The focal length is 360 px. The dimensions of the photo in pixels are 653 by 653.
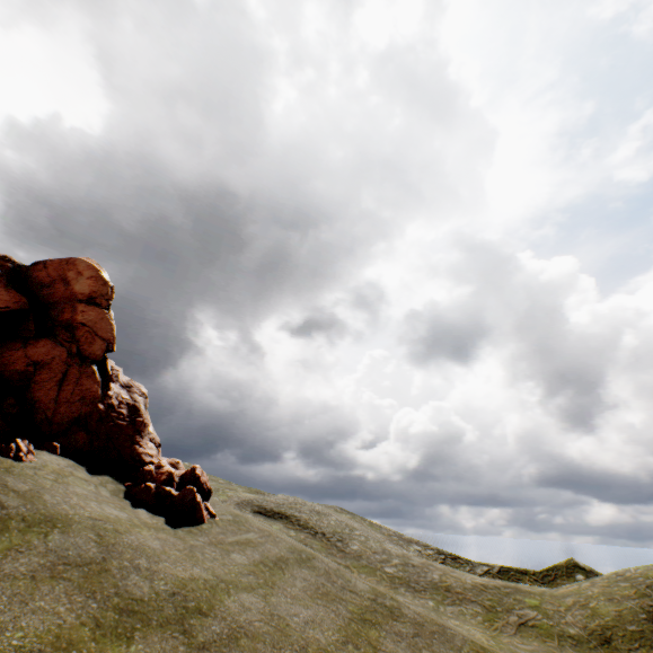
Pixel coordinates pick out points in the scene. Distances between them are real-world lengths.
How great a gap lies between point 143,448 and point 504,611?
2489 cm

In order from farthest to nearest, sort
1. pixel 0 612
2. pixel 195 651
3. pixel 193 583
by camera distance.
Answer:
1. pixel 193 583
2. pixel 195 651
3. pixel 0 612

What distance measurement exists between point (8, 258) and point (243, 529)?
15.2 metres

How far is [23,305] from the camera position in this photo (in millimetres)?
13548

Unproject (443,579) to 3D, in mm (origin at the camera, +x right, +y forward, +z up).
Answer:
(8628, 27499, -18696)

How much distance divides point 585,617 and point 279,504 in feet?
83.8

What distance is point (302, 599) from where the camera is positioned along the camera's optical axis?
10427 millimetres

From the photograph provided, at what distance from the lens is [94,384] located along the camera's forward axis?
1507 centimetres

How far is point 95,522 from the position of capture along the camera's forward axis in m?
9.40

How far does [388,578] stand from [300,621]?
20956 mm

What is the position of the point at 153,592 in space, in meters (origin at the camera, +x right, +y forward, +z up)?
(-3.75, 7.86, -5.74)

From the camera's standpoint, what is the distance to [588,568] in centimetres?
4383

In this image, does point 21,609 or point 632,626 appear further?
point 632,626

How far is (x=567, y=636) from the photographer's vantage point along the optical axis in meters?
21.9

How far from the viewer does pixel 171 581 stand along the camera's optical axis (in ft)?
27.7

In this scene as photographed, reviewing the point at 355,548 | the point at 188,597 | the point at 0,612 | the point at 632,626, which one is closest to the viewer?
the point at 0,612

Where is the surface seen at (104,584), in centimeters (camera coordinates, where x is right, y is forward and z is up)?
(-459, 746, -531)

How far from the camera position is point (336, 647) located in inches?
348

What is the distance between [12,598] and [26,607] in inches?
11.7

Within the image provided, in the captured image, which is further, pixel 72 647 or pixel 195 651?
pixel 195 651

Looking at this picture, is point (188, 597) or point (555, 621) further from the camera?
point (555, 621)

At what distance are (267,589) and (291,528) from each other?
24745mm

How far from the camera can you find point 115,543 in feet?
29.0
